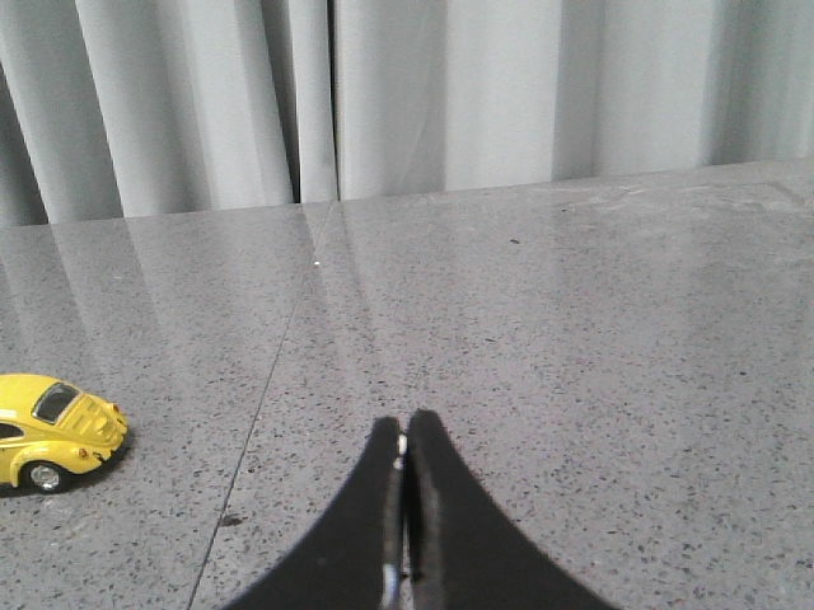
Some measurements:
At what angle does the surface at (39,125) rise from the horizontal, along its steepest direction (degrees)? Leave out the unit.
88
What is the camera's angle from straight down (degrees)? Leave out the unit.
66
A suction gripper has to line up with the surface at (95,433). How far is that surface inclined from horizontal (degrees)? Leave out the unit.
57
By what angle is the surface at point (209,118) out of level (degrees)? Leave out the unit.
90
